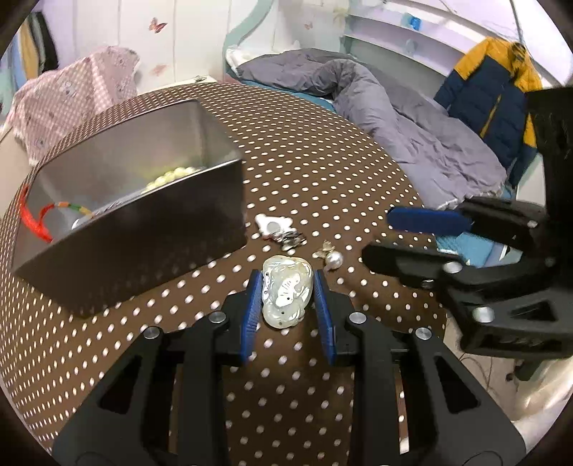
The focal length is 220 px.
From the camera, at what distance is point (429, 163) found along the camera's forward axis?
0.61 metres

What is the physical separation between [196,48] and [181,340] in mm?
1751

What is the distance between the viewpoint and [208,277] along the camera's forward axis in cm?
12.7

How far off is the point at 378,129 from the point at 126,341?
0.76m

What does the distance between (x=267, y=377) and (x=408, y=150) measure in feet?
2.38

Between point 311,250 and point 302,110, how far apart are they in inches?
8.96

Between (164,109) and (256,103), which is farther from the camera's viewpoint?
(256,103)

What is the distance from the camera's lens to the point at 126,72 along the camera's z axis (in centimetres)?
78.5

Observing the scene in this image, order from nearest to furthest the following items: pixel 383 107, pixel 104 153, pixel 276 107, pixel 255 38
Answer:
pixel 104 153, pixel 276 107, pixel 383 107, pixel 255 38

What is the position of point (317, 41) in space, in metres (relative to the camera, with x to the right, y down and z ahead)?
(0.266, -1.601, 1.474)

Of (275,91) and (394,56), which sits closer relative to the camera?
(275,91)

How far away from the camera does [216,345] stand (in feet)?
0.21

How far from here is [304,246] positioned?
15.1 cm

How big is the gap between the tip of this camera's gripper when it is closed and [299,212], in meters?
0.06

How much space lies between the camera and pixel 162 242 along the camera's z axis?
0.09m

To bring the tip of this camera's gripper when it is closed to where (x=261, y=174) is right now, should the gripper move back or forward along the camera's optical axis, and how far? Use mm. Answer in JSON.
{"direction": "forward", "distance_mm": 62}

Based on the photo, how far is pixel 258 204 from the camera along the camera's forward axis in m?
0.17

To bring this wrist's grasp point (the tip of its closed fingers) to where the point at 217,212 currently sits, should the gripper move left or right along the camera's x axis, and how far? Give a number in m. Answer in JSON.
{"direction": "left", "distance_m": 0.034}

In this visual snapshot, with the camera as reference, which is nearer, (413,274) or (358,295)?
(413,274)

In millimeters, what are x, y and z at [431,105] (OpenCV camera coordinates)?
(772, -623, 882)

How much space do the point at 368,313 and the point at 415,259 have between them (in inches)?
2.00

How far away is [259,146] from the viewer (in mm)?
220

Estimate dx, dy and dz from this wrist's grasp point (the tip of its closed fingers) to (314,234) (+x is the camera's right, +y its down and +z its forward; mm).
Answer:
(20, -25, 29)

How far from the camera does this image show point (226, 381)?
0.09 metres

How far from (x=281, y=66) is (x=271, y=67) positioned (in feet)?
0.20

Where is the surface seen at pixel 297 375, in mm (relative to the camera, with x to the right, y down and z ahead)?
(5, 82, 97)

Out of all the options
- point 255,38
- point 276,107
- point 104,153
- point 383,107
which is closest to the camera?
point 104,153
